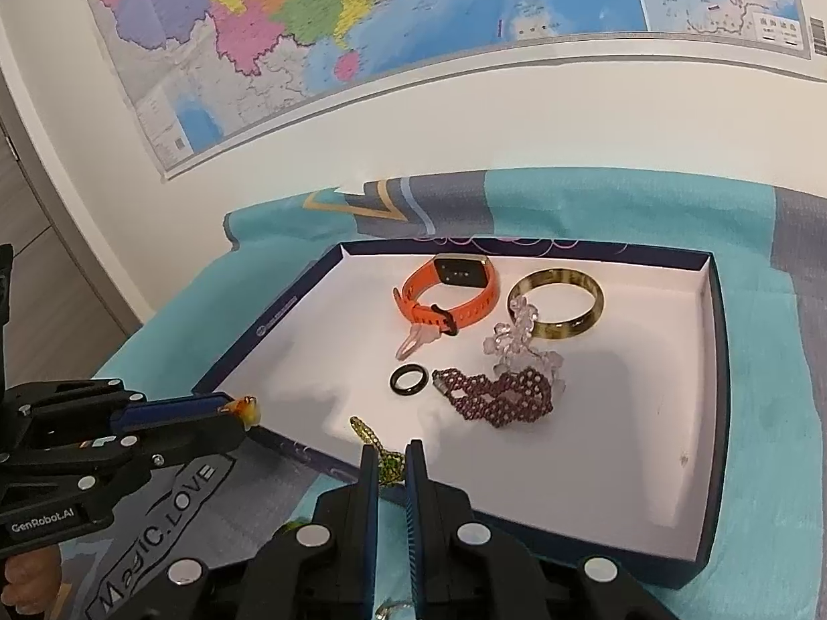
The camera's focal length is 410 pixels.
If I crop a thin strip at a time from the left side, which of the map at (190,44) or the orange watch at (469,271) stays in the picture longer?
the orange watch
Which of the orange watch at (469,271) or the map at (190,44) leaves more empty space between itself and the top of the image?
the orange watch
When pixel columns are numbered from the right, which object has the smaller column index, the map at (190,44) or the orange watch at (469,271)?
the orange watch
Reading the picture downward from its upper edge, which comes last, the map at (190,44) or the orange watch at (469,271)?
the orange watch
